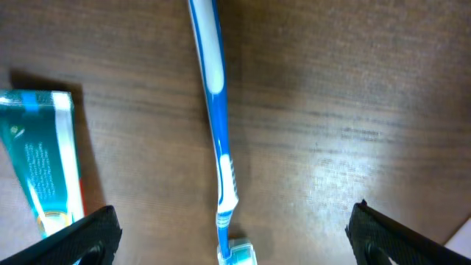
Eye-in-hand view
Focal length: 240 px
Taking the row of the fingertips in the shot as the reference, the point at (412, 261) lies below it.
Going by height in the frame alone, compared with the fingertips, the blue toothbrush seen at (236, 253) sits lower.
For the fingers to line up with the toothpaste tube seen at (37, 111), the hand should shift 3 in to the left.
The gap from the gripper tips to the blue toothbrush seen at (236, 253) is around 3 in.
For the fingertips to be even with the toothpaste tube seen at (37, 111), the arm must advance 1 in.
